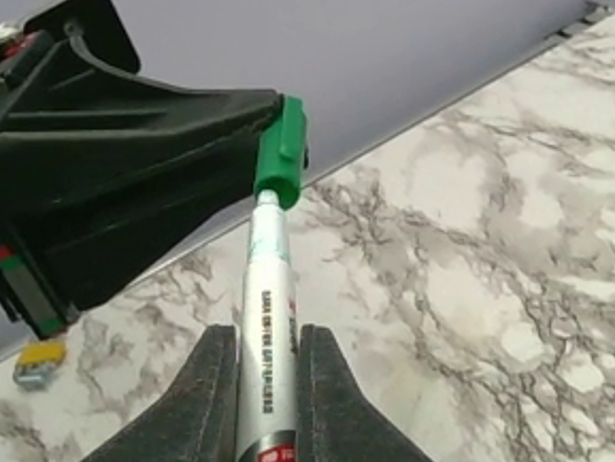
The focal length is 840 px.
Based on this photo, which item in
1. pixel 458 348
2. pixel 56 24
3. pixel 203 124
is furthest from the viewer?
pixel 458 348

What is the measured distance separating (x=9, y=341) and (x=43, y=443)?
160mm

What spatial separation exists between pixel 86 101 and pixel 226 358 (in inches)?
6.28

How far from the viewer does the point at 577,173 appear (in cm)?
62.1

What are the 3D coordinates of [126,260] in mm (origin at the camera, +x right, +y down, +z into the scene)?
(-51, 8, 234)

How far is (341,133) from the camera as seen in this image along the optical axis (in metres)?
0.758

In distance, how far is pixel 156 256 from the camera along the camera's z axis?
235 millimetres

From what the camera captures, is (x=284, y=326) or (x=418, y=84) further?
(x=418, y=84)

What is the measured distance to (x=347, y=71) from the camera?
73.4 cm

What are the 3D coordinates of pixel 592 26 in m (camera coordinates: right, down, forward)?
(0.266, -0.191, 0.778)

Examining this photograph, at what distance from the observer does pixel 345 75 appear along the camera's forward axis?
0.735 m

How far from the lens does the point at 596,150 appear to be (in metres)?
0.636

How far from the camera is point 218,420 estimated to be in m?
0.103

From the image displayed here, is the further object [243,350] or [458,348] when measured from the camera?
[458,348]

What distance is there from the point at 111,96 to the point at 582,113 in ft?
1.664

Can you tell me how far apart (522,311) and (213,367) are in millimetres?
434

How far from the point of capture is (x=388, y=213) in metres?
0.639

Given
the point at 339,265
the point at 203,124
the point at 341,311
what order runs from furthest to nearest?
the point at 339,265
the point at 341,311
the point at 203,124

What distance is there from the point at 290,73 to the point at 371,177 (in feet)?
0.372

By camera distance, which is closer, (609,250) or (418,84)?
(609,250)

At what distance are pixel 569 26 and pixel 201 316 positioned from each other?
0.474 meters

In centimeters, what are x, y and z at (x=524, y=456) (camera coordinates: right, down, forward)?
(11.7, 12.2, 45.0)

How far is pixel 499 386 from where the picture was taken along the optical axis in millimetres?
490
